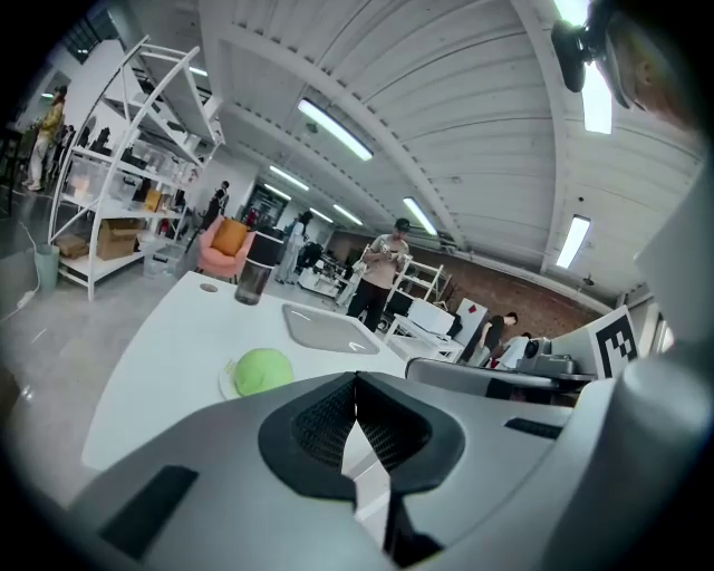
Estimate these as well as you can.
Question: Locate a small white saucer and estimate the distance from the camera (metres).
Answer: (228,386), 0.21 m

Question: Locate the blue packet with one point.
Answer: I can't tell, because I don't see any blue packet.

Question: what is distance of point (337,286) to the camera
[metres] Answer in a sentence.
Answer: I'd say 4.31 m.

